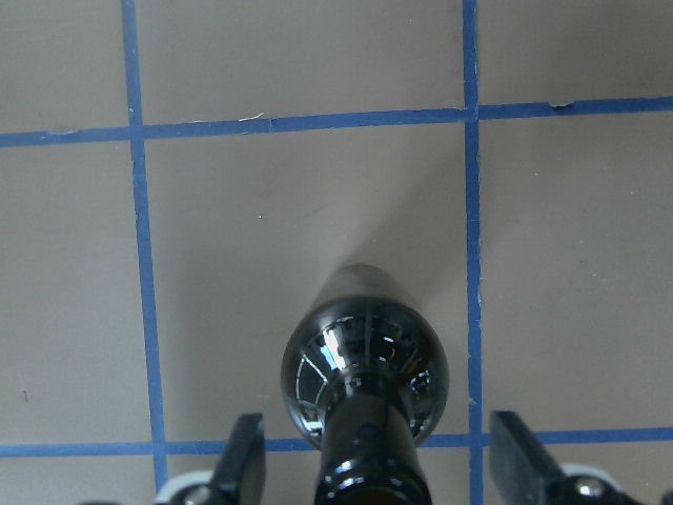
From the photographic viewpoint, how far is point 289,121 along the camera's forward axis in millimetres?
350

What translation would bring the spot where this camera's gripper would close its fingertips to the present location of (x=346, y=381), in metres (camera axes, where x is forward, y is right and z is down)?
(0.015, -0.009, -0.013)

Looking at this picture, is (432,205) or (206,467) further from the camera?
(206,467)

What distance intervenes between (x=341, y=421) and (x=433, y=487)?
26.8 cm

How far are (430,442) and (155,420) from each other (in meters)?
0.211

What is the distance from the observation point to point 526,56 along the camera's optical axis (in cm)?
33.9

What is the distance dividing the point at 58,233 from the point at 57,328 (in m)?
0.073

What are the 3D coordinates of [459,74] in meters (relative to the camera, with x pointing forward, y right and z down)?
(0.342, 0.082, -0.124)

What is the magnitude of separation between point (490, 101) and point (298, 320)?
21.0cm

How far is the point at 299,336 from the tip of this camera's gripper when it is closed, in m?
0.058

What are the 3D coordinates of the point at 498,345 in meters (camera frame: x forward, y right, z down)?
(0.358, 0.115, 0.071)

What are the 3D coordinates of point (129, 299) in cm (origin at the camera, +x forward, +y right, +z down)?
(36.6, -16.0, 3.8)

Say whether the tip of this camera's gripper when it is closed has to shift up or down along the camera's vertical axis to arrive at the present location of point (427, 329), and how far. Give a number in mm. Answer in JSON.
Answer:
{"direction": "up", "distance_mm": 26}

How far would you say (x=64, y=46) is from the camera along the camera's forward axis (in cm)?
35.2

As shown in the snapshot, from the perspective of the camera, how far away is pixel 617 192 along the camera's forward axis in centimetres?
34.5

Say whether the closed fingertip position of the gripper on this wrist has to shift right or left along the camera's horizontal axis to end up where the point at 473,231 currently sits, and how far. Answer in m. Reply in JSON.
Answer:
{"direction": "right", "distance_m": 0.084}

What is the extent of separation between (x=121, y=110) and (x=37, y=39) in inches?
3.17

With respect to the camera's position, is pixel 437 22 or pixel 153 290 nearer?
pixel 437 22

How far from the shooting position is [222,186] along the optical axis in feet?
1.168

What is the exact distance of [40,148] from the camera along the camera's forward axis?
1.177 ft

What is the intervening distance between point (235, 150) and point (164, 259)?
96 millimetres

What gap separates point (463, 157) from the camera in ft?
1.139

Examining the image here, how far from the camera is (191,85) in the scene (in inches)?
13.80

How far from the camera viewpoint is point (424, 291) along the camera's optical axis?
1.170ft
